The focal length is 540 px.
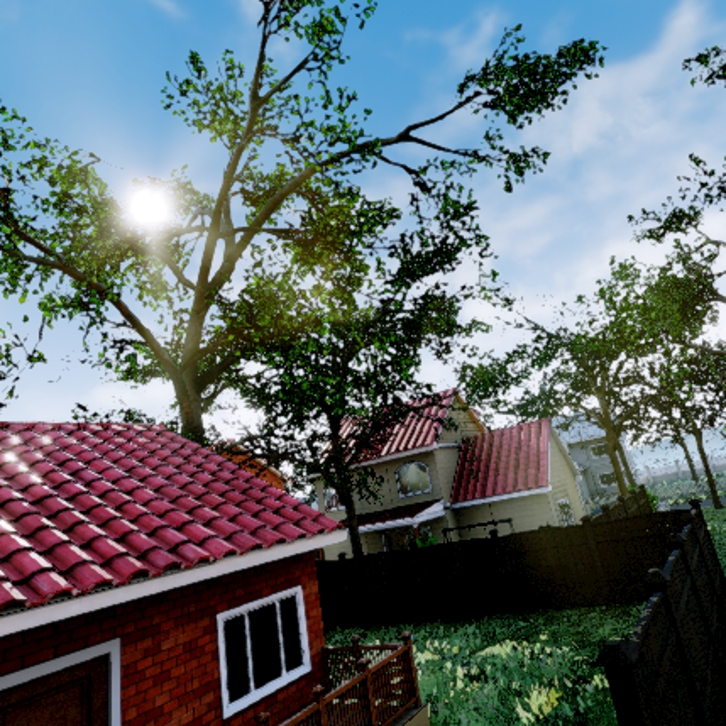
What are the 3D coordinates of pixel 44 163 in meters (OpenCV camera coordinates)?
(-11.94, -7.66, 20.65)

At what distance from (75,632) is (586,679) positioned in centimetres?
942

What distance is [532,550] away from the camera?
17.1m

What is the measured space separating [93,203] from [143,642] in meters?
16.5

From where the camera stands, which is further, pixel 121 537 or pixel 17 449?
pixel 17 449

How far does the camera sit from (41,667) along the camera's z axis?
7070 millimetres

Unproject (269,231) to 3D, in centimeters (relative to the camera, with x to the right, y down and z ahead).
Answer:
(-383, -564, 2254)

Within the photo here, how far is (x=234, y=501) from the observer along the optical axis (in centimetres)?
1099

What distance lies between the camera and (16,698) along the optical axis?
687cm

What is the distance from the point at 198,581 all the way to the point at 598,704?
7300mm

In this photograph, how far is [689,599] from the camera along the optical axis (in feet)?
28.9

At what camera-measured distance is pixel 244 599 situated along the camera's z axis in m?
9.71

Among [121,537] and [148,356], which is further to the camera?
[148,356]

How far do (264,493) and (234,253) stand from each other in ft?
46.0

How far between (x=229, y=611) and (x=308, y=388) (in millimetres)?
9894

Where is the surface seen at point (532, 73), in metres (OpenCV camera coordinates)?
(6.82, -11.66, 20.19)

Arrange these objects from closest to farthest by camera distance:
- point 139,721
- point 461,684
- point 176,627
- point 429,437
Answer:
point 139,721 < point 176,627 < point 461,684 < point 429,437

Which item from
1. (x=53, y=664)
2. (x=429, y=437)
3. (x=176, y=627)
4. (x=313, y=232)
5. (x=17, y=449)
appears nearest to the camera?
(x=53, y=664)

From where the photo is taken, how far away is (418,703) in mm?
9611

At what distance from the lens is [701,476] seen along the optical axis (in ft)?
194

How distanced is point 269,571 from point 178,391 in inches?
469

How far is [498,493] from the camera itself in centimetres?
2711

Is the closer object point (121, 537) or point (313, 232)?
point (121, 537)
